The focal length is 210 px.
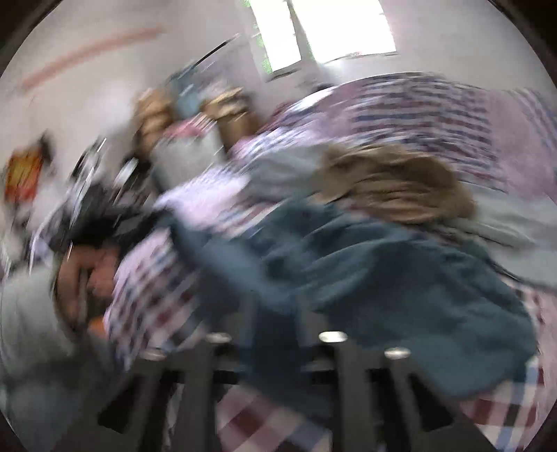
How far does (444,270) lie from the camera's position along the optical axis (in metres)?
0.19

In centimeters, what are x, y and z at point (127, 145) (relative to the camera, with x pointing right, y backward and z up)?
(-138.5, -150.7, 90.3)

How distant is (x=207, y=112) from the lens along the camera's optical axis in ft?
4.39

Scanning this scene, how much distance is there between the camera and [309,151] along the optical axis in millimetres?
550

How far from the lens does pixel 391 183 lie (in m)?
0.35

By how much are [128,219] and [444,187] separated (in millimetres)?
523

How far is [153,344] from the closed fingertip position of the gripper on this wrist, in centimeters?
23.1

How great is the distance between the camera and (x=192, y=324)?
25.2 centimetres

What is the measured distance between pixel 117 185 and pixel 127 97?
0.98 m

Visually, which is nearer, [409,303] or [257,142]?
[409,303]

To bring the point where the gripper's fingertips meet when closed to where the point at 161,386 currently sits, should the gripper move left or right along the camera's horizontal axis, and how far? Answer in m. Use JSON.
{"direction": "left", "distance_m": 0.039}

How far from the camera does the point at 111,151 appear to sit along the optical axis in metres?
1.42

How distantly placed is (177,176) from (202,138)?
312 mm

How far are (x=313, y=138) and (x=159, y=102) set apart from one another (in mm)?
1479

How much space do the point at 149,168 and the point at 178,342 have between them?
183.9cm

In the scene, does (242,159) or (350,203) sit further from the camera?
(242,159)

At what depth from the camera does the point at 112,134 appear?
4.474 ft

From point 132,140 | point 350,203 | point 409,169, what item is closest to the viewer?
point 409,169

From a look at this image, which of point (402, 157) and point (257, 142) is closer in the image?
point (402, 157)

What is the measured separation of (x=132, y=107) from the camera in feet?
4.65

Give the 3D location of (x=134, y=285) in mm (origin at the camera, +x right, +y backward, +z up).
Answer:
(-287, -363, -91)

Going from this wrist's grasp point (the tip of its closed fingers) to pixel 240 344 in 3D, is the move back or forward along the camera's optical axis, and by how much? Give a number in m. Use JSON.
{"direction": "back", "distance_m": 0.053}

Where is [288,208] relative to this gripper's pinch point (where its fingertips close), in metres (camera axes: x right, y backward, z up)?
(0.023, -0.241, 0.094)

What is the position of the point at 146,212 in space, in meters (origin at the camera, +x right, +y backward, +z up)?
(-0.196, -0.283, 0.044)

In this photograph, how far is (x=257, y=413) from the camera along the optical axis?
146mm

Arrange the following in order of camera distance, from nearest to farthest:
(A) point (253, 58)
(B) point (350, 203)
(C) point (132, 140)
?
1. (B) point (350, 203)
2. (A) point (253, 58)
3. (C) point (132, 140)

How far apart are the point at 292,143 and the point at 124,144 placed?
1741mm
